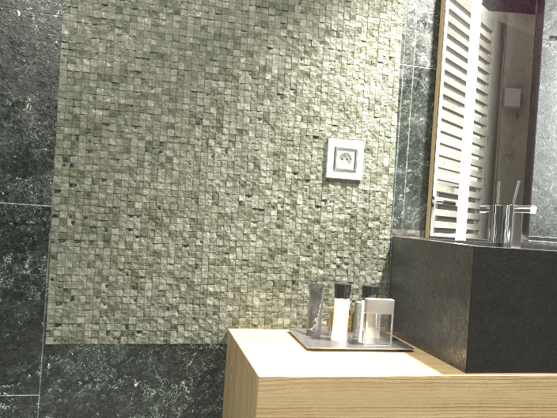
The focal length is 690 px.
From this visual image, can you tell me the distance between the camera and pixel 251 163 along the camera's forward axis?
2217mm

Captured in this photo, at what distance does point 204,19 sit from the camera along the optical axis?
219 centimetres

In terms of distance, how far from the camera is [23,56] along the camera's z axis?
211 cm

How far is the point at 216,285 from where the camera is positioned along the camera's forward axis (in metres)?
2.20

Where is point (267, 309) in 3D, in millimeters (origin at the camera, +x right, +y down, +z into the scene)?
(-32, 322, 2227)

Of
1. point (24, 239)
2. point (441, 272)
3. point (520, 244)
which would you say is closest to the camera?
point (441, 272)

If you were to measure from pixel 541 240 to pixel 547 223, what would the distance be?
0.06 m

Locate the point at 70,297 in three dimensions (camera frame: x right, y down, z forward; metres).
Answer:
(-0.60, 0.26, 2.13)

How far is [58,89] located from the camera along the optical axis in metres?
2.12

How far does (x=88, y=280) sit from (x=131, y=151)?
0.40 meters

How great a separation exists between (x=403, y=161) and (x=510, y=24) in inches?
24.2

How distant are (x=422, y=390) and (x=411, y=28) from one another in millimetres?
1251

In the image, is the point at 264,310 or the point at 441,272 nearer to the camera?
the point at 441,272

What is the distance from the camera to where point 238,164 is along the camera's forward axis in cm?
221

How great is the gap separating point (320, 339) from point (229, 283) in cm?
34

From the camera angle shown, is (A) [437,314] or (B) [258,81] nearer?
(A) [437,314]

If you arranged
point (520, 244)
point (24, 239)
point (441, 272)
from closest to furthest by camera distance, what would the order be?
point (441, 272)
point (24, 239)
point (520, 244)

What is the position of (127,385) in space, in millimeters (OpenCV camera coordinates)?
(-449, 532, 2157)

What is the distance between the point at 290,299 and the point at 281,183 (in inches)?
14.8

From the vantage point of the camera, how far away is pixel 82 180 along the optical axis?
2132 mm

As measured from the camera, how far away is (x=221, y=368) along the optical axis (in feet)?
7.23

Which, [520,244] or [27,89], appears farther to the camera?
[520,244]

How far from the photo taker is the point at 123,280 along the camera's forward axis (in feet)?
7.05
